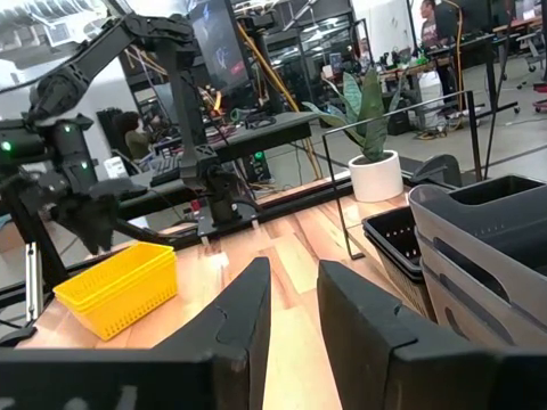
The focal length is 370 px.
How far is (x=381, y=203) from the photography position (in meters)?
0.697

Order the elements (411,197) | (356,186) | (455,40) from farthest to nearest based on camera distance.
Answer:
(455,40) → (356,186) → (411,197)

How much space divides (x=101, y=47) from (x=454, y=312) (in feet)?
2.052

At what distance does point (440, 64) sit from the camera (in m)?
3.585

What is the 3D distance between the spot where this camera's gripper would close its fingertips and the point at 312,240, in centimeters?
51.6

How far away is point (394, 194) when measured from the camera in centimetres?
70.3

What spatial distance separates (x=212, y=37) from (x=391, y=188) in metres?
0.872

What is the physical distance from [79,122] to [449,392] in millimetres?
633

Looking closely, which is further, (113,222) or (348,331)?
(113,222)

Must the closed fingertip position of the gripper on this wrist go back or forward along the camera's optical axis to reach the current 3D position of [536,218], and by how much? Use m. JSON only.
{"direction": "forward", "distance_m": 0.138}

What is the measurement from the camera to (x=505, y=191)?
357 mm

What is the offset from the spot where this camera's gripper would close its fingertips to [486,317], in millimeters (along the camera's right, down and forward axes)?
(94, 35, 69)

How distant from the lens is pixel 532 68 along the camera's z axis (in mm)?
3866

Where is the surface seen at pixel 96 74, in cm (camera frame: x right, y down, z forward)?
(-28.6, -21.1, 58.7)

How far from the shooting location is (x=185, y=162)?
0.717 metres

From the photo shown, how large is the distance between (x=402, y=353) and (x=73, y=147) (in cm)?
59.8

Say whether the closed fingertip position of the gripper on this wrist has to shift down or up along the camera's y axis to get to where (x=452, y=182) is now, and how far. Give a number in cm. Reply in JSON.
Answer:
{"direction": "up", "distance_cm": 6.0}

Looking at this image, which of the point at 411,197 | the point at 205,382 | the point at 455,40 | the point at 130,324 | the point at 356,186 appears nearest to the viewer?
the point at 205,382

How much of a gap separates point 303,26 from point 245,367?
4.150 m

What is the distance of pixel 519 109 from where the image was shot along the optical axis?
12.692 feet

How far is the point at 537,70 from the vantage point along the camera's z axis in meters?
3.780

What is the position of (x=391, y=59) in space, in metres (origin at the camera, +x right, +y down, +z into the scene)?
(1.204, -1.487, 3.794)

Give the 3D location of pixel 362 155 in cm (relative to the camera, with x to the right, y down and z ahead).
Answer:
(17.8, -9.9, 74.3)

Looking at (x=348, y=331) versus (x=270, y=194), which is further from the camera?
(x=270, y=194)

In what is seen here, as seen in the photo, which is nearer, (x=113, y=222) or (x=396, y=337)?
(x=396, y=337)

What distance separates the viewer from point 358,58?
3896 millimetres

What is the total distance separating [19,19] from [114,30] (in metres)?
4.126
